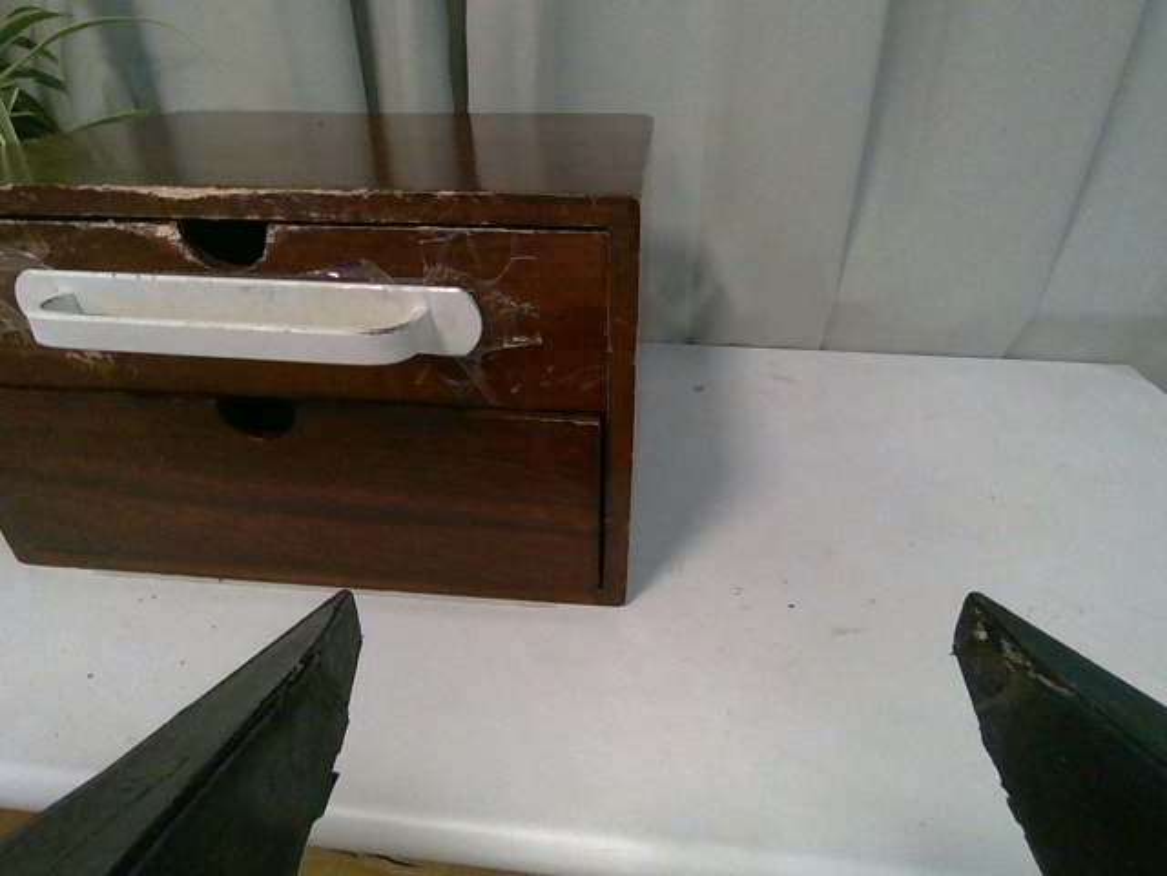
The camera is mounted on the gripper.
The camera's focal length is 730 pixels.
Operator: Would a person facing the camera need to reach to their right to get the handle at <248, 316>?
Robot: yes
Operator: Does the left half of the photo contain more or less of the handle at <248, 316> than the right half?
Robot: more
